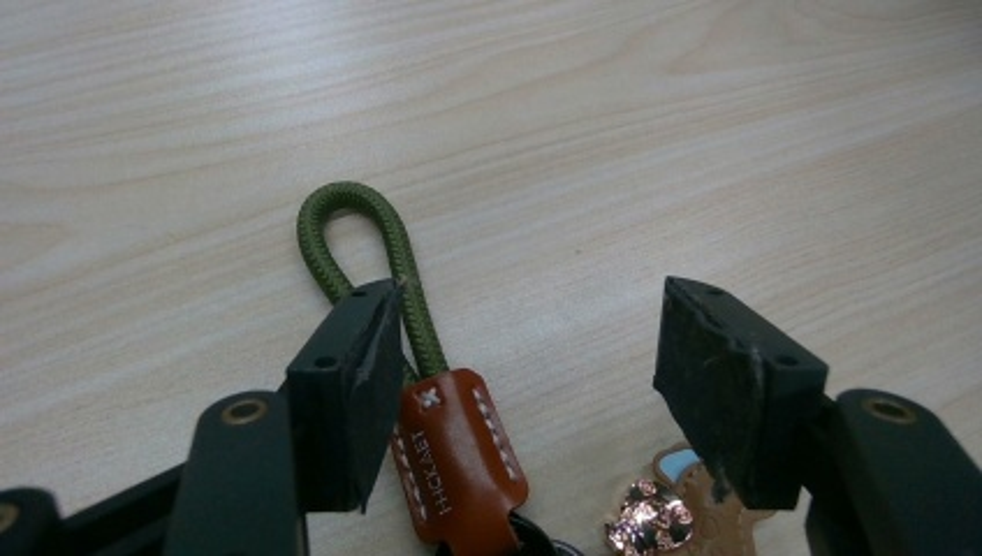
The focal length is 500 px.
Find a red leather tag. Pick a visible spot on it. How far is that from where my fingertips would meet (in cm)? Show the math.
Where the fingertips would meet: at (534, 311), depth ≈ 11.4 cm
Red leather tag: at (464, 485), depth ≈ 10.4 cm
Ahead = object depth − fingertip depth = 10.4 − 11.4 = -1.0 cm
Right of the fingertips ≈ -1.5 cm
Down from the fingertips ≈ 3.5 cm
Straight-line distance = √(ahead² + right² + down²) = √((-1.0)² + (-1.5)² + 3.5²) = 3.9 cm
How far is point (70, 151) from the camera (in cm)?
14.9
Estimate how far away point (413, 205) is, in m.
0.151
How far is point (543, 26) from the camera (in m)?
0.191
